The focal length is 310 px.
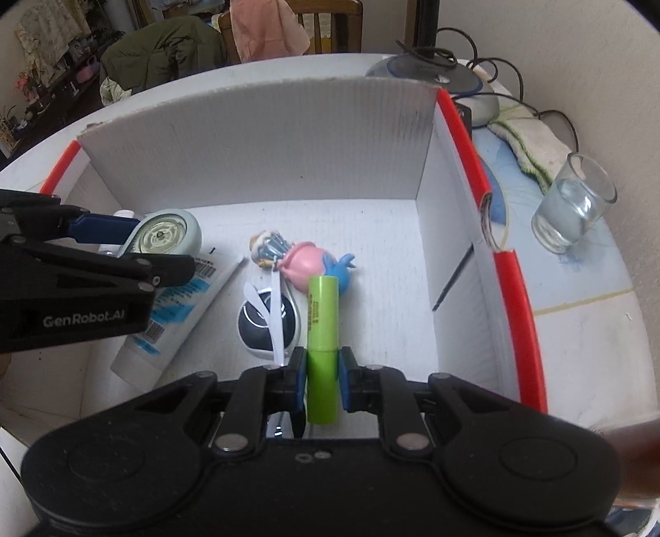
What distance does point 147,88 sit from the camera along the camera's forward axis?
91.0cm

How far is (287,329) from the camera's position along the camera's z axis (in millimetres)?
191

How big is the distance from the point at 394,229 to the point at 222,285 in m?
0.137

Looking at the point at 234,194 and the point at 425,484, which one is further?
the point at 234,194

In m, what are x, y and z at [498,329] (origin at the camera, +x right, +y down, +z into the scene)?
(0.067, 0.018, 0.104)

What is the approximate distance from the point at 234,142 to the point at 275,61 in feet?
1.076

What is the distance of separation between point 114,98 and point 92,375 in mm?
1269

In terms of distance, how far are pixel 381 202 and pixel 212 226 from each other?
0.143 metres

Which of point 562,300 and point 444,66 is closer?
point 562,300

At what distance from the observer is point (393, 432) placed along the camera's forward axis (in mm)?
61

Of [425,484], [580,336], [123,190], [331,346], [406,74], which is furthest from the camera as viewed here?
[406,74]

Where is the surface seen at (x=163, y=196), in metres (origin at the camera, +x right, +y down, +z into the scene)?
(-0.144, -0.078, 0.242)

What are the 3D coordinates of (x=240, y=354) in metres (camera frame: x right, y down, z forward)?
(-0.056, 0.047, 0.197)

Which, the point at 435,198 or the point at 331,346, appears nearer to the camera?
the point at 331,346

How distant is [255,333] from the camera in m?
0.194

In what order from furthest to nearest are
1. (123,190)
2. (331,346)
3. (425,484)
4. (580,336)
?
(123,190)
(580,336)
(331,346)
(425,484)

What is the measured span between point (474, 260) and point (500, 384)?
5.8 centimetres

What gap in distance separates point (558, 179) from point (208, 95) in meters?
0.267

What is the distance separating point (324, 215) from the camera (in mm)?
244

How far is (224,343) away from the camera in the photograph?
0.659 ft

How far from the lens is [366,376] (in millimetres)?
102

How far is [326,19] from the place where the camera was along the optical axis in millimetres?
1157

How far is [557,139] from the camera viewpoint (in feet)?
0.923
